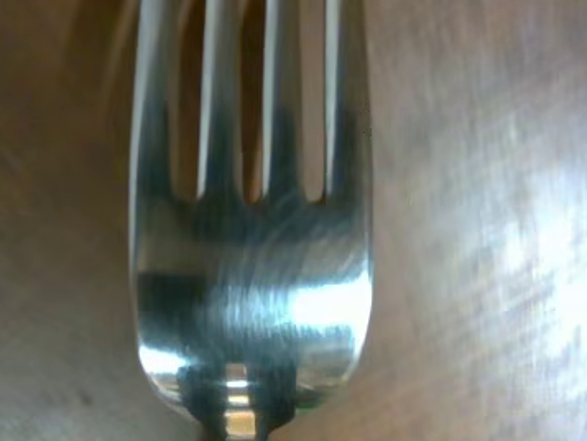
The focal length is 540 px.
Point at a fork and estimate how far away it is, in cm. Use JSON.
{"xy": [249, 267], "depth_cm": 6.6}
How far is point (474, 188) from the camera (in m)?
0.070
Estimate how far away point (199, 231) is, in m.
0.064
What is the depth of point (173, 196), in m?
0.063
